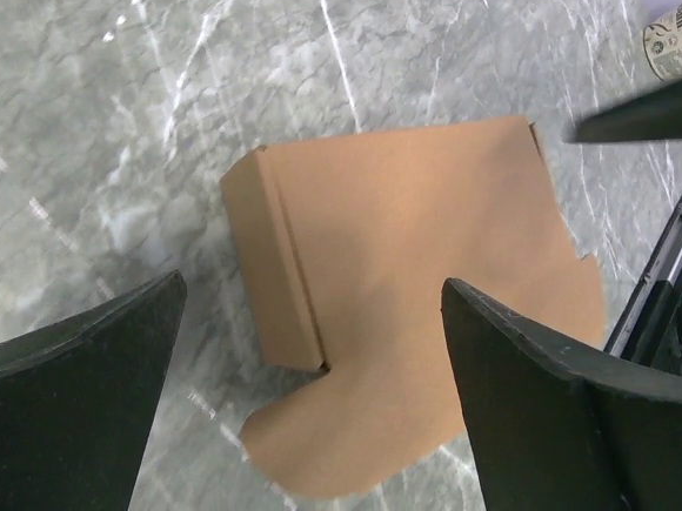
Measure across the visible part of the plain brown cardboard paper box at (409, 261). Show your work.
True span ~ 14.2 cm
Opposite edges: (395, 131), (431, 450)
Span in pixels = sqrt((431 - 395)**2 + (450 - 131)**2) = 321 px
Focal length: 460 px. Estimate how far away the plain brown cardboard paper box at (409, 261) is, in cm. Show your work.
Depth = focal length * true span / span in pixels = 460 * 14.2 / 321 = 20.3 cm
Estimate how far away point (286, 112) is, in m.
0.249
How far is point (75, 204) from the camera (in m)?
0.191
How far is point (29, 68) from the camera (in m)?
0.189
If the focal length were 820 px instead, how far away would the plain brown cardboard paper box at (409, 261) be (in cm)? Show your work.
Depth = focal length * true span / span in pixels = 820 * 14.2 / 321 = 36.3 cm
